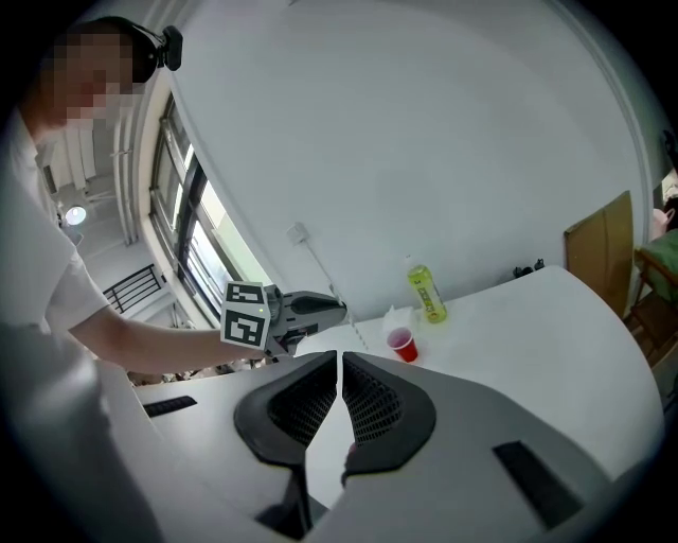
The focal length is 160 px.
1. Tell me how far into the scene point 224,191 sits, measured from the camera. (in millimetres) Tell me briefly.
780 mm or so.
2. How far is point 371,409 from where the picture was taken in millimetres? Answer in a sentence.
Point 371,409 sits about 68 mm away.
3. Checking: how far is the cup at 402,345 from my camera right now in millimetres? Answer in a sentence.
It's about 371 mm away.
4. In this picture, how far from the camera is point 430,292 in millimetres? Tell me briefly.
About 400 mm.
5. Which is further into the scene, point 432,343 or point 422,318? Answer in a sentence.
Point 422,318 is farther.
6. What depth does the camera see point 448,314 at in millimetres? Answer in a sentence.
The depth is 426 mm.
